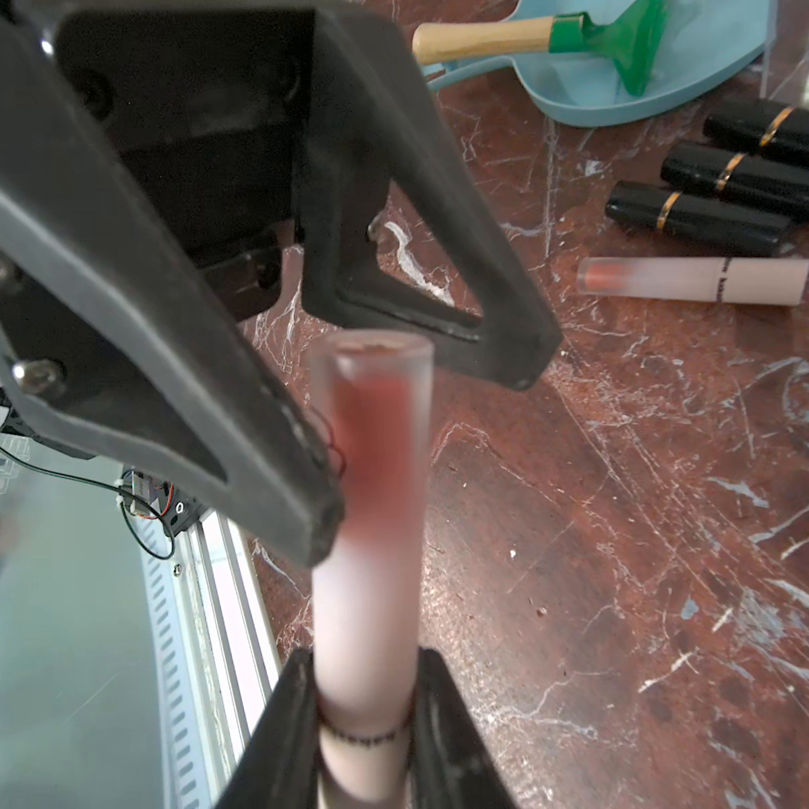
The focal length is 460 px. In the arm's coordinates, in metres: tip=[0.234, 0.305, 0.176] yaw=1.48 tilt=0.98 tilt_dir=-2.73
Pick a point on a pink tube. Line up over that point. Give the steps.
Pink tube: at (373, 369)
Where the gripper would land: (561, 622)
Offset right in the image ≈ 0.029 m, ignoring height (the point only appears left of the landing spot because of the viewpoint)
Offset up in the image ≈ 0.042 m
Image right, in the arm's axes = (cos(yaw), sin(yaw)) = (cos(1.48), sin(1.48)) = (0.091, 0.996)
Image up, in the arm's axes = (-sin(yaw), cos(yaw)) = (-0.996, 0.091)
Move = offset right · image right + offset up · image up = 0.029 · (0.091, 0.996) + 0.042 · (-0.996, 0.091) = (-0.039, 0.033) m
Target = tip + move = (0.234, 0.305) + (-0.039, 0.033) = (0.195, 0.338) m
Distance to move = √((-0.039)² + 0.033²) = 0.051 m
Lined up before the move (within 0.02 m)? 0.051 ≥ 0.02, so no
